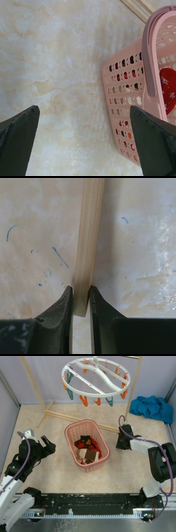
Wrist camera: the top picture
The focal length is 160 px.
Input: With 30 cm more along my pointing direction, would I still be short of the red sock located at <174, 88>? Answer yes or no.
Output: no
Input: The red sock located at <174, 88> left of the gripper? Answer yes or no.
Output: no
